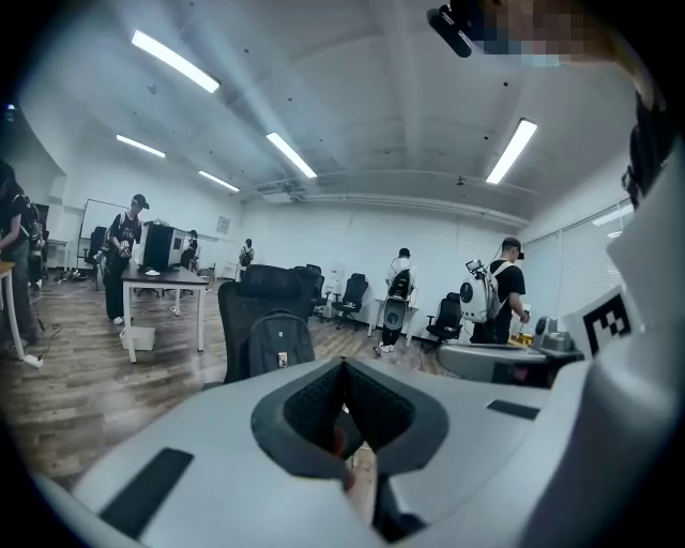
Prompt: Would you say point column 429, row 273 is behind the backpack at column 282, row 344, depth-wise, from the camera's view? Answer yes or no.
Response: yes

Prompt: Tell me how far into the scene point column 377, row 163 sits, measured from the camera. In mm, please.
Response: 3286 mm

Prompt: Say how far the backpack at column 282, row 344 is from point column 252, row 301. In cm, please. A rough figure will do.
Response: 28 cm

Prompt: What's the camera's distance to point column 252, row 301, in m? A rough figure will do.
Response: 0.80 m

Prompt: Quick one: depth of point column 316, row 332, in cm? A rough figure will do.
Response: 284 cm

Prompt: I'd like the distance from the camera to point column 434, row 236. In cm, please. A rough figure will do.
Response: 323 cm

